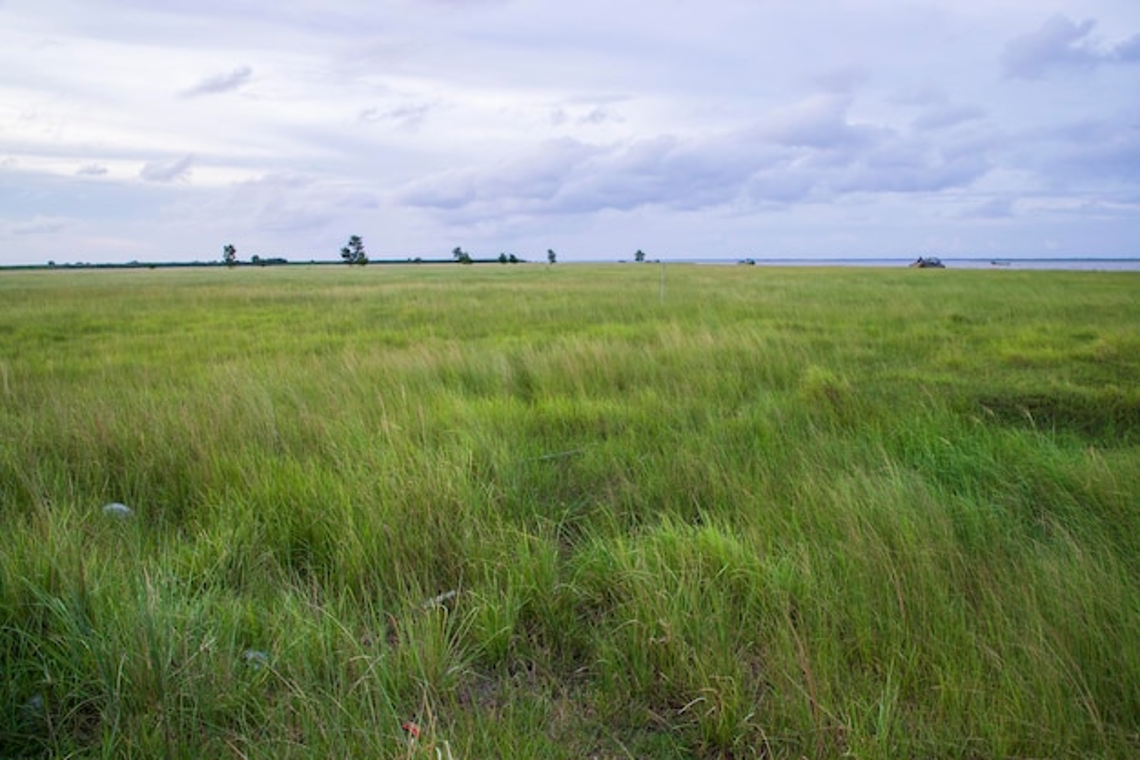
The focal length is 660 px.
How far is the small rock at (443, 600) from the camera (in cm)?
303.8
